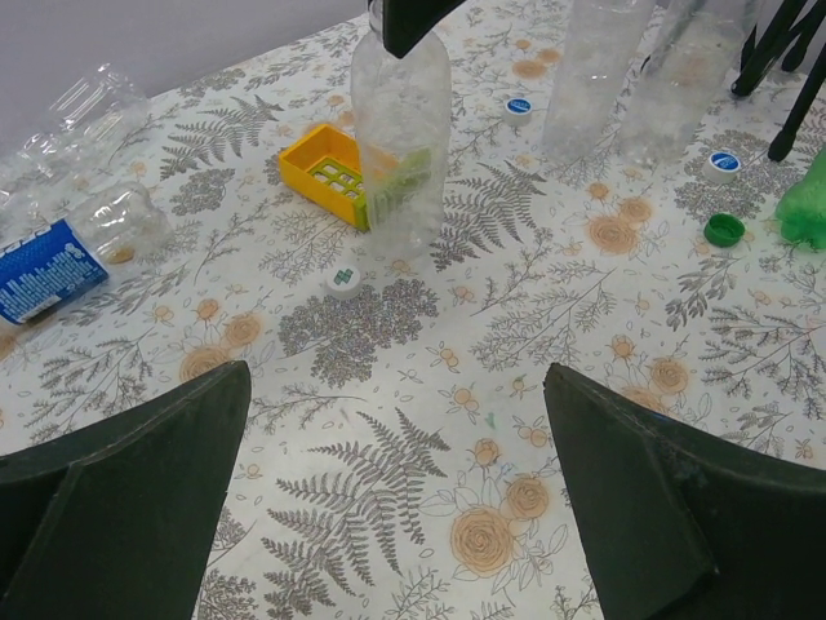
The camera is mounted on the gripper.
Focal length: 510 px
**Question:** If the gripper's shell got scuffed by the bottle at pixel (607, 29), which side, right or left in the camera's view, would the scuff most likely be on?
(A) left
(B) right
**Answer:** (B)

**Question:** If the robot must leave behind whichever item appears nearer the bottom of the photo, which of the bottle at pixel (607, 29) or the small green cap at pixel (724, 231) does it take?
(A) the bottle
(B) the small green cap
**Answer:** (A)

